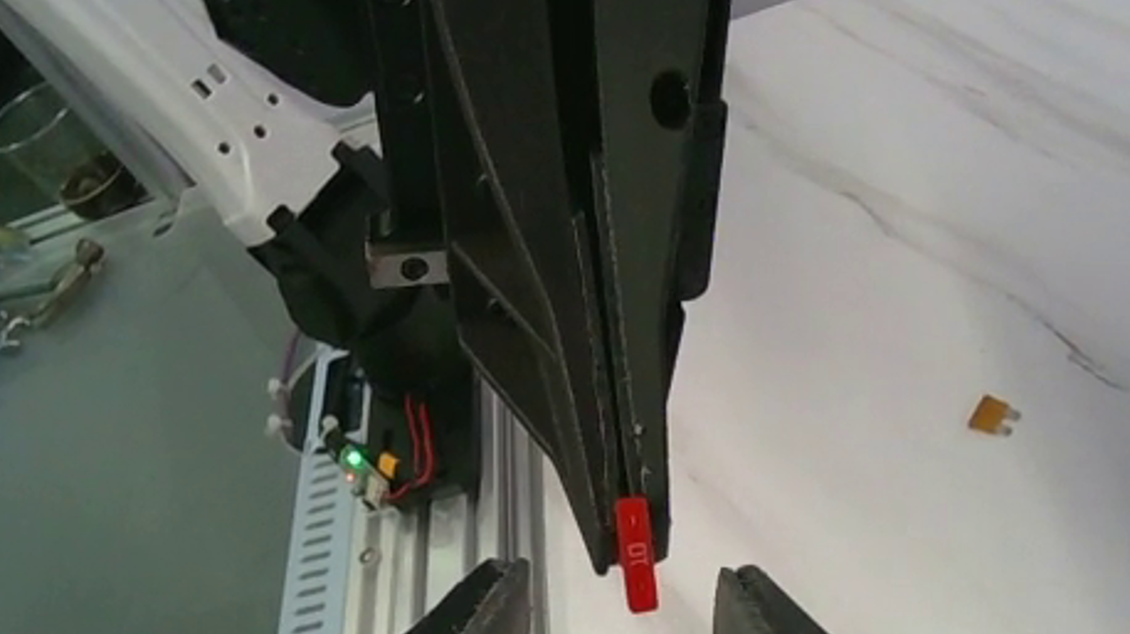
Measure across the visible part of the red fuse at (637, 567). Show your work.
Real size ≈ 2.1 cm
Endpoints: (630, 497), (643, 612)
Size in the image = sqrt((643 - 630)^2 + (612 - 497)^2) = 116 px
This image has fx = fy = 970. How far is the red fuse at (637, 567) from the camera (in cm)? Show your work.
Depth = focal length * real size / size in the image = 970 * 2.1 / 116 = 17.6 cm
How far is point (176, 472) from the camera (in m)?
0.635
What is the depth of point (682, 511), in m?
0.490
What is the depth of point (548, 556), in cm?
50.2
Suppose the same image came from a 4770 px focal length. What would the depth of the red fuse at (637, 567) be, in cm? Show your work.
Depth = focal length * real size / size in the image = 4770 * 2.1 / 116 = 86.4 cm
